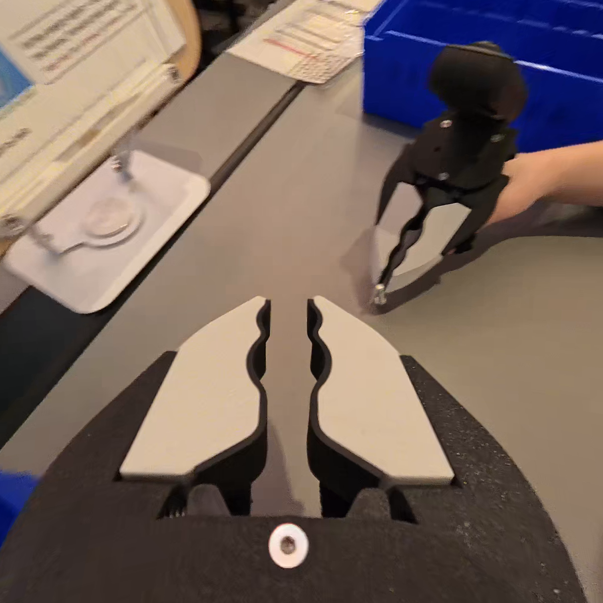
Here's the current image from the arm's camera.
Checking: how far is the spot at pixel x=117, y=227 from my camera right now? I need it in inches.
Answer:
about 15.2 in
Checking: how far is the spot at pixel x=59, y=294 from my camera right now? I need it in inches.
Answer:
about 13.9 in
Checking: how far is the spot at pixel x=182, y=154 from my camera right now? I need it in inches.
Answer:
about 18.1 in
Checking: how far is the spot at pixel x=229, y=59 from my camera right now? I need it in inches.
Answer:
about 22.4 in
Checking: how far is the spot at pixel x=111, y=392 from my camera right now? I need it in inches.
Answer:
about 11.9 in
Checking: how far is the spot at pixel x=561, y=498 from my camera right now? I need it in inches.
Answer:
about 9.8 in
